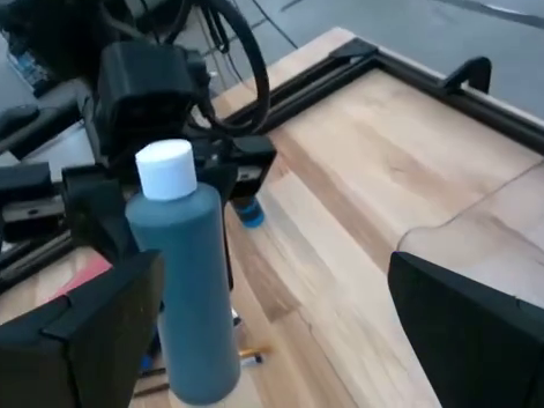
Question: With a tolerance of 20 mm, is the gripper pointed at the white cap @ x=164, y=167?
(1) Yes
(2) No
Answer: (2)

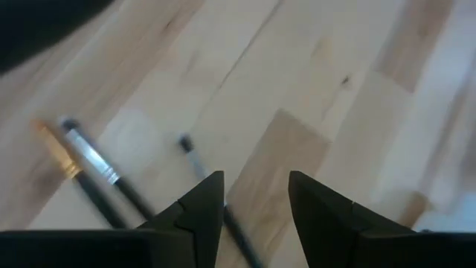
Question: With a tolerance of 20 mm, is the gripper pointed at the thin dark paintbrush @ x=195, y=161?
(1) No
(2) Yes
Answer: (1)

